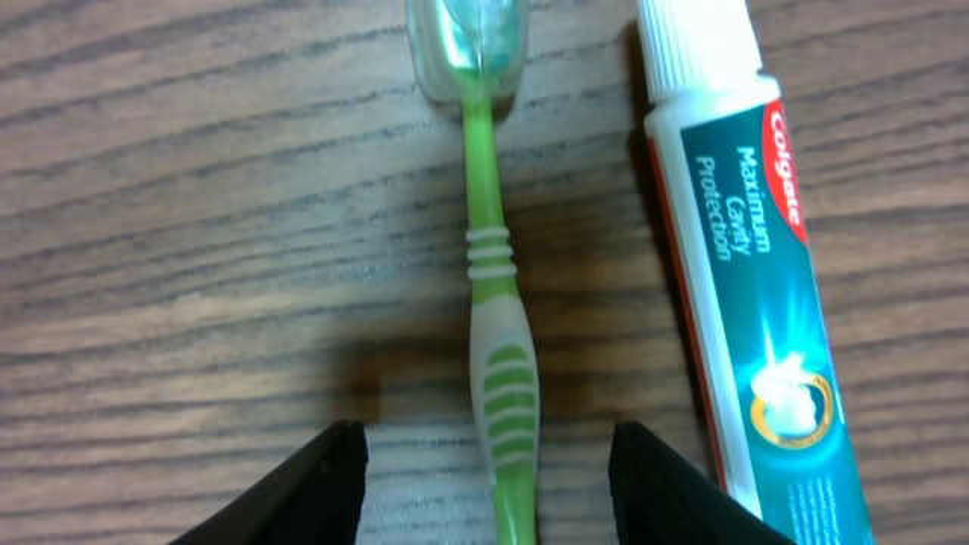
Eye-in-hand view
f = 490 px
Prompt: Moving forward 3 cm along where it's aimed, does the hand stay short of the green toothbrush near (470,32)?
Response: No.

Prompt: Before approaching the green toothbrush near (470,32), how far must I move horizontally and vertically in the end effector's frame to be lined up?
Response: 0.1 cm to the left; 7.3 cm up.

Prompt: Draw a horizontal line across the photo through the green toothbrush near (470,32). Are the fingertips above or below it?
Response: Below.

